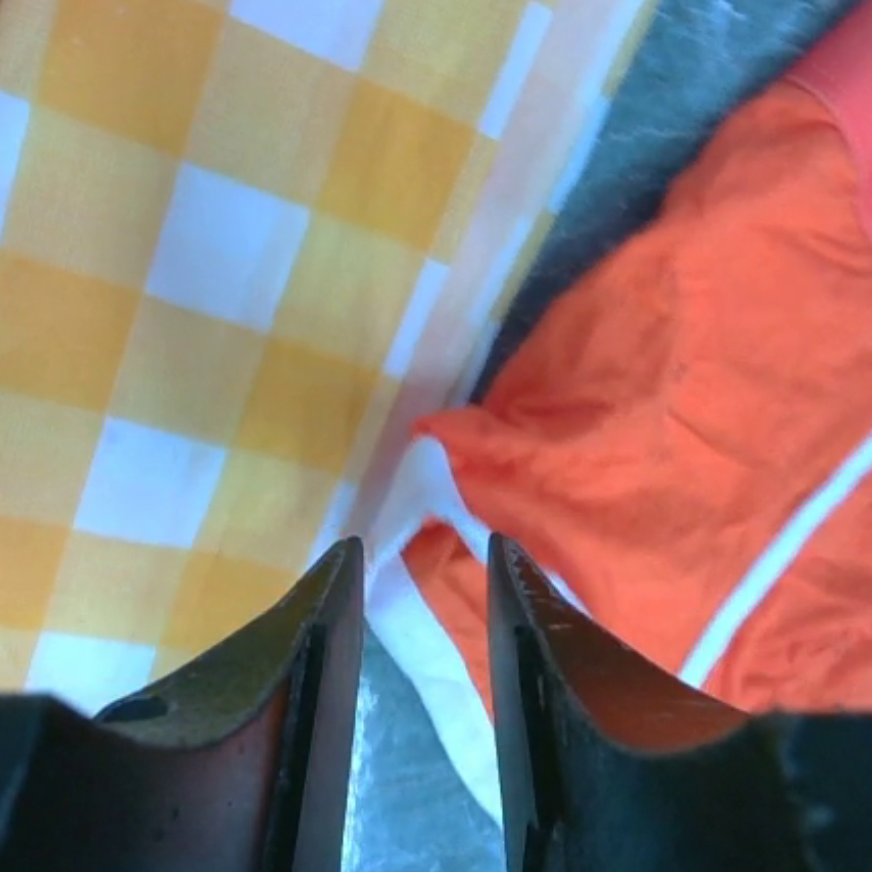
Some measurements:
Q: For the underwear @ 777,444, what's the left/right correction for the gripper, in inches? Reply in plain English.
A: The lateral offset of the underwear @ 777,444 from the gripper fingertips is 4 inches right.
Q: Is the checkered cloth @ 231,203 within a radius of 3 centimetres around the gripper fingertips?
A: no
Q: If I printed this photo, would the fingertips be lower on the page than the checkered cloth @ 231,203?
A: Yes.
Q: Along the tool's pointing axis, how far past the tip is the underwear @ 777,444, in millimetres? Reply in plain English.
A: Looking down the gripper's axis, the fingertips are behind the underwear @ 777,444 by 65 millimetres.
